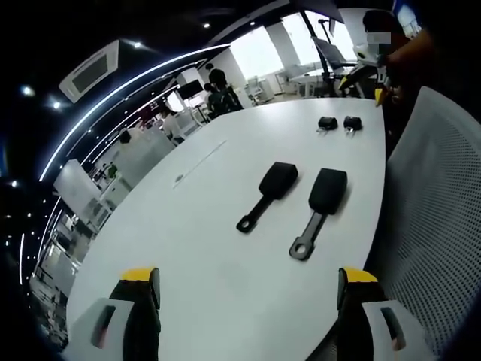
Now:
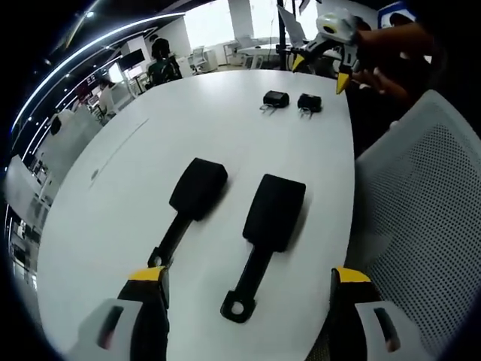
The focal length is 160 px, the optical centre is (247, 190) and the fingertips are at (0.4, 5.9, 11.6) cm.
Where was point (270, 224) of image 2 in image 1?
[325, 195]
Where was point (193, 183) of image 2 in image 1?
[276, 175]
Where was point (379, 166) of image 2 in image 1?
[402, 163]
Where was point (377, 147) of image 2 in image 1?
[399, 147]
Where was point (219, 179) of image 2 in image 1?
[292, 174]
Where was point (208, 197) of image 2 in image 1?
[285, 185]
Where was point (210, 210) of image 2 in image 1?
[286, 194]
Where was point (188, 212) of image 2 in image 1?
[271, 193]
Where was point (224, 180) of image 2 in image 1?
[295, 175]
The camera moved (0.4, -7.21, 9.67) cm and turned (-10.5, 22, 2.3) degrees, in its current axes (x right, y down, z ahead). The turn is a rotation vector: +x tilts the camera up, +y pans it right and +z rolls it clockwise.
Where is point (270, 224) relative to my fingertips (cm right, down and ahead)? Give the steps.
In image 1: (325, 195)
Lens distortion: small
Without the rotation = (325, 195) rotated by (10.5, -22, -2.3) degrees = (258, 164)
Parallax in y = 164 - 224 = -60 px
Pixels from centre = 164 - 190 = -26 px
Depth = (focal length * move down - pixels from centre * move ahead) / parallax = (160 * (-7.21) - (-26) * 9.67) / (-60) = (-1153.6 - (-251.42)) / (-60) = -902.18 / (-60) = 15.0 cm
Right of the camera = (x - centre x) * depth / focal length = (270 - 247) * 15.0 / 160 = 2.2 cm
Down from the camera = (y - centre y) * depth / focal length = (224 - 190) * 15.0 / 160 = 3.2 cm
Offset = (right, down, depth) - fingertips = (2.2, 3.2, 15.0) - (0.4, 5.9, 11.6) = (1.8, -2.7, 3.4) cm
Between the fingers? no
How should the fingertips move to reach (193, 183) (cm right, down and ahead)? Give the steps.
In image 1: (276, 175)
Lens distortion: small
Without the rotation = (276, 175) rotated by (10.5, -22, -2.3) degrees = (212, 144)
Parallax in y = 144 - 183 = -39 px
Pixels from centre = 144 - 190 = -46 px
Depth = (focal length * move down - pixels from centre * move ahead) / parallax = (160 * (-7.21) - (-46) * 9.67) / (-39) = (-1153.6 - (-444.82)) / (-39) = -708.78 / (-39) = 18.2 cm
Right of the camera: about -6.4 cm
Down from the camera: about -0.8 cm
Offset = (right, down, depth) - fingertips = (-6.4, -0.8, 18.2) - (0.4, 5.9, 11.6) = (-6.8, -6.7, 6.6) cm
Between the fingers? no
